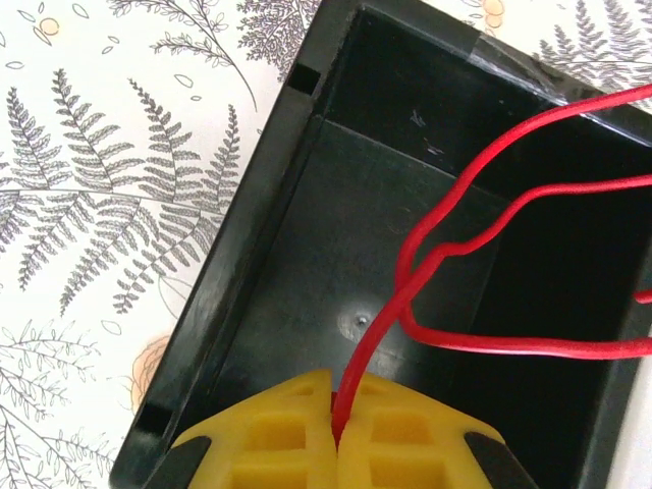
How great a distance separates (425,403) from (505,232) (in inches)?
5.32

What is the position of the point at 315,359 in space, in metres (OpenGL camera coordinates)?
(-0.006, -0.049, -0.171)

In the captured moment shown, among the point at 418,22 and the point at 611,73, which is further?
the point at 611,73

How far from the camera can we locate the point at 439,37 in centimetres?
10.6

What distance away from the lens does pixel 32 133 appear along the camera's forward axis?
163 mm

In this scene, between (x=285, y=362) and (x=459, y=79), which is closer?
(x=459, y=79)

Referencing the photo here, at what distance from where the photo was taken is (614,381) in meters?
0.107

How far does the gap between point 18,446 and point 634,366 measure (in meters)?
0.217

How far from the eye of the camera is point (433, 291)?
7.08 inches

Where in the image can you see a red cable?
[429, 265]

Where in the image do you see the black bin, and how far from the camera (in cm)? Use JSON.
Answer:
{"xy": [233, 264], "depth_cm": 9.5}

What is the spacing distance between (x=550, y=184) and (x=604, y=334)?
0.211 feet

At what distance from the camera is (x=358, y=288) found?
17.5cm

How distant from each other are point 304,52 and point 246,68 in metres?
0.088

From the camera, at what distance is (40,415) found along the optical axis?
0.516ft

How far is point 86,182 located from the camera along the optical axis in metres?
0.165

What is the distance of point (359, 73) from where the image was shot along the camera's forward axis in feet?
0.429

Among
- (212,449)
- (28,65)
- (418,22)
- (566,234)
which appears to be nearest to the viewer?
(212,449)

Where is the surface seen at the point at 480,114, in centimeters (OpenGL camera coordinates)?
(4.9, 4.3, -12.9)
